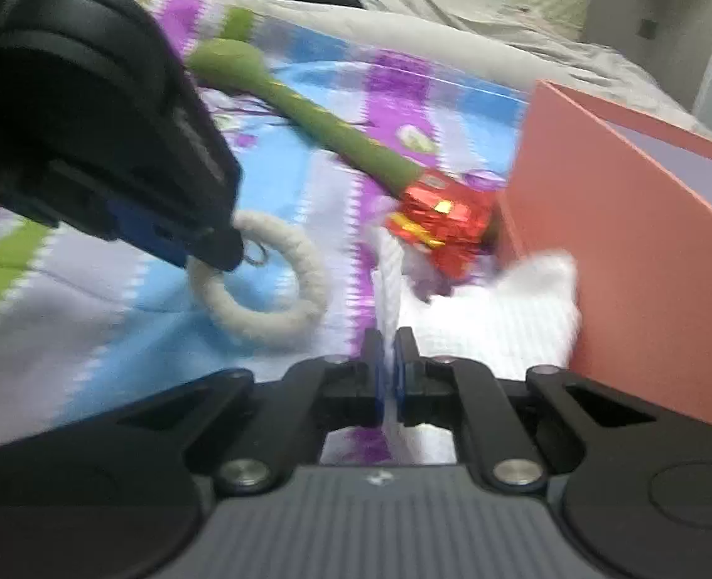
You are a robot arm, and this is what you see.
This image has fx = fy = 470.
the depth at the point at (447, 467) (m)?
Around 0.067 m
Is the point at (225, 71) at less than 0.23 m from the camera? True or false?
False
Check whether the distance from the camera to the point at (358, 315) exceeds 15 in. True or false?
False
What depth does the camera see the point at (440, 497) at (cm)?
Around 6.0 cm
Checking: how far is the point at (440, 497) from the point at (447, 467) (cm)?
Around 0.7 cm
